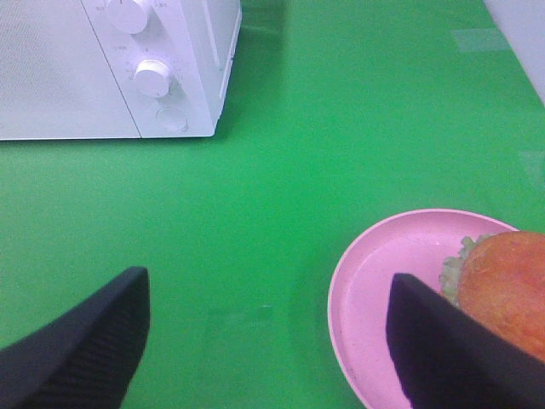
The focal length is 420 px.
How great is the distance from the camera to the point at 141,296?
108 millimetres

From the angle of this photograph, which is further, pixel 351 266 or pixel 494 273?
pixel 351 266

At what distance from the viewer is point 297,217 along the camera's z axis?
1.456 feet

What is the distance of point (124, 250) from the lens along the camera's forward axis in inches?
17.12

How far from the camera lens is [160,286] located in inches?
16.04

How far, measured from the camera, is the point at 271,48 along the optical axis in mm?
627

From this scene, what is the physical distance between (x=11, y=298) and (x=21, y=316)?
0.083ft

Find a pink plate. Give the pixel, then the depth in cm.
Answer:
[383,273], 39.6 cm

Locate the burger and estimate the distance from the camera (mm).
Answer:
[506, 286], 287 mm

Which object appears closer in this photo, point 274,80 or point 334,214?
point 334,214

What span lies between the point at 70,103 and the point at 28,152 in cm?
11.2

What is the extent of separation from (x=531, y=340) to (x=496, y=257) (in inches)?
2.22

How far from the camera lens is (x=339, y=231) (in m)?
0.43

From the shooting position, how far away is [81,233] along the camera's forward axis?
0.45 metres

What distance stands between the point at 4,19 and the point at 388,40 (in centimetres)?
47.4

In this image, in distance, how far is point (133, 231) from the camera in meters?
0.45

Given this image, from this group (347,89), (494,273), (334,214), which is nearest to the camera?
(494,273)

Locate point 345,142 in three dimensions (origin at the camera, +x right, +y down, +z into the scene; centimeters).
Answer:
(8.6, -5.5, 50.4)

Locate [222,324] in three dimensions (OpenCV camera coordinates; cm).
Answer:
(-4.5, 12.1, 38.1)
